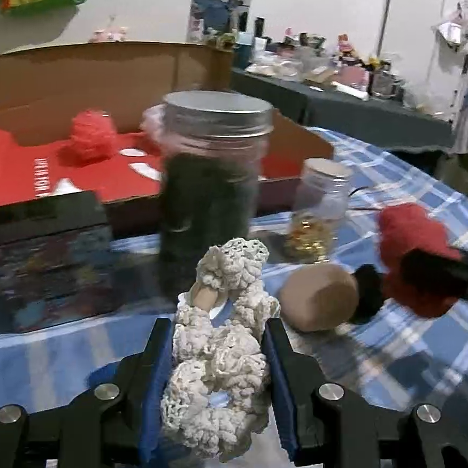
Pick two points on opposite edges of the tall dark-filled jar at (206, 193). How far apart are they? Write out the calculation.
Physical span ≈ 5.2 cm
Edges: (161, 191), (256, 197)
Apparent span = √((256 - 161)² + (197 - 191)²) = 95 px
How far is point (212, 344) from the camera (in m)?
0.106
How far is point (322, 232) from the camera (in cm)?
25.1
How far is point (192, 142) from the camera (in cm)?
15.0
